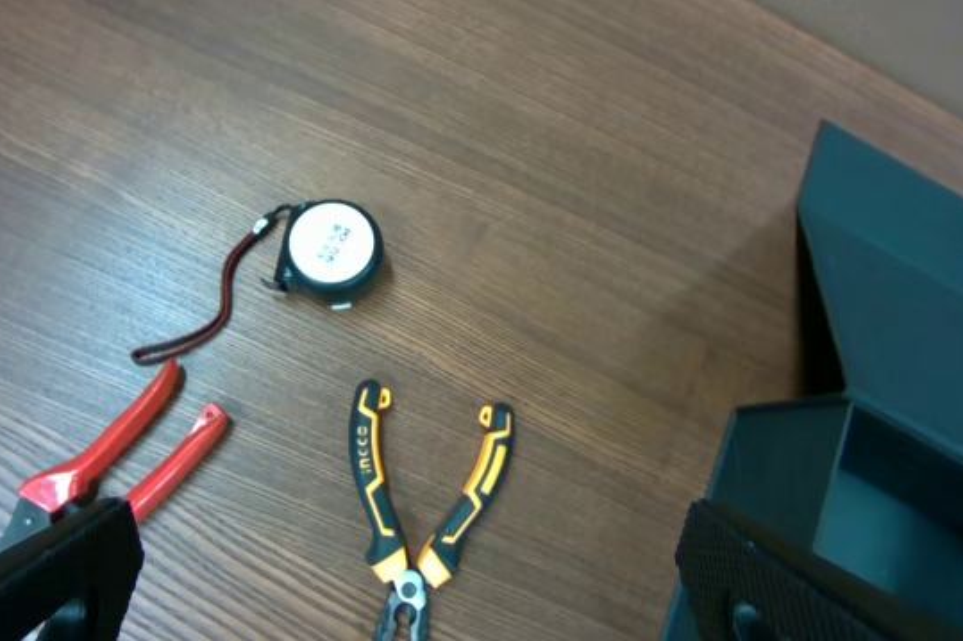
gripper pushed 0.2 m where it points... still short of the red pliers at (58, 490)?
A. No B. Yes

A.

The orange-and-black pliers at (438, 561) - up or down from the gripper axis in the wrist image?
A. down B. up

A.

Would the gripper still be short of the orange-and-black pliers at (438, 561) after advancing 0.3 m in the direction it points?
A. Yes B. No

B.

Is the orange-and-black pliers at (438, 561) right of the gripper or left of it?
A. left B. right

B.

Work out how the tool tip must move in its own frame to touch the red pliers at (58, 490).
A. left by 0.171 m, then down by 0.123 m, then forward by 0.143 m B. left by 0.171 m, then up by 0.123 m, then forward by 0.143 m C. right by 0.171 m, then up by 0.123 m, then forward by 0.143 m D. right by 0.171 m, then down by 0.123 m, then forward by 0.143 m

A.

